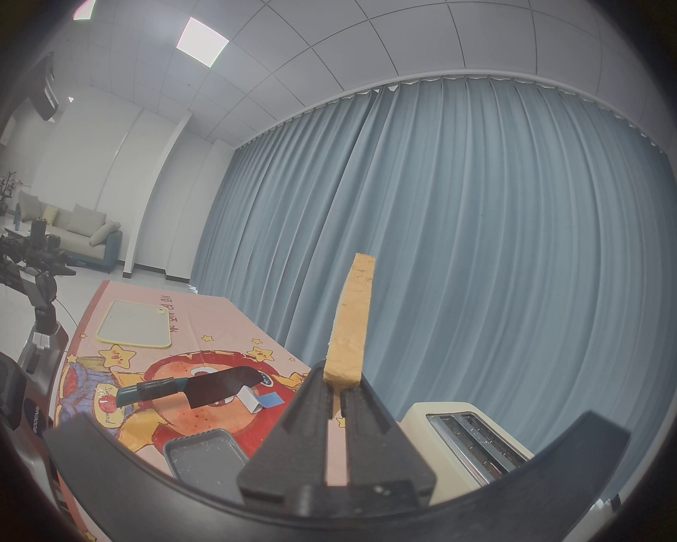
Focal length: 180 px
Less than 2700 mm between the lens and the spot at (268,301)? yes
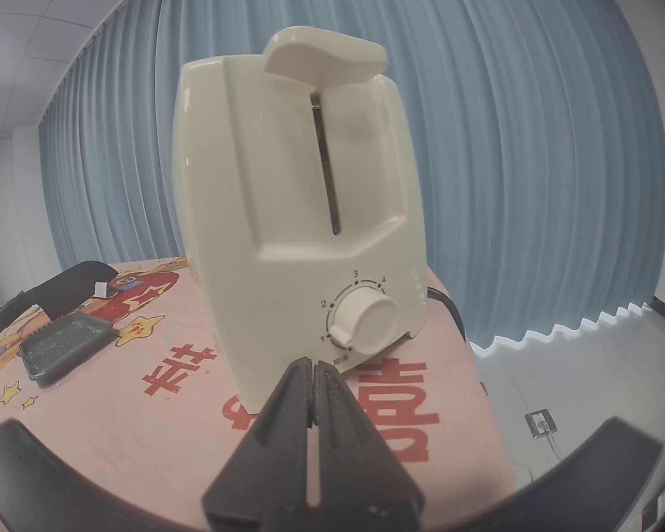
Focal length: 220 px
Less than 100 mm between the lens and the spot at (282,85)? yes
